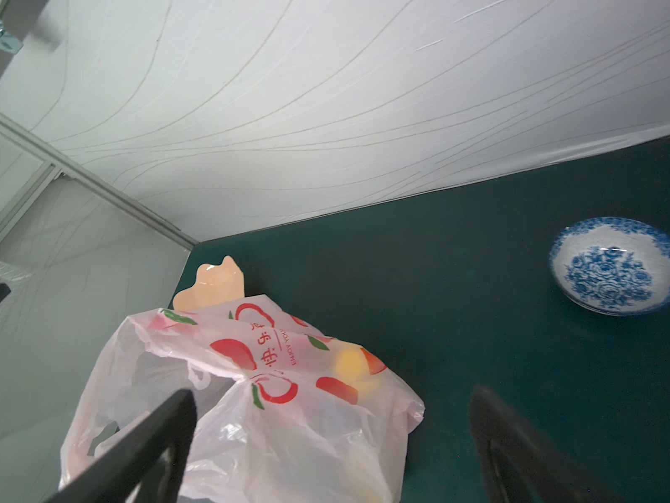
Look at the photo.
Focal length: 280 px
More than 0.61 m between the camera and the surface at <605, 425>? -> Nope.
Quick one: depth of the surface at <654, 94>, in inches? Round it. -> 15 in.
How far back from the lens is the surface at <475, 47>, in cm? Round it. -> 36 cm.
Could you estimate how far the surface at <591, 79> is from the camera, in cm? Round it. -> 37 cm.
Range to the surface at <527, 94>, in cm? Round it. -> 40 cm.
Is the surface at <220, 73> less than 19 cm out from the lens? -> Nope.
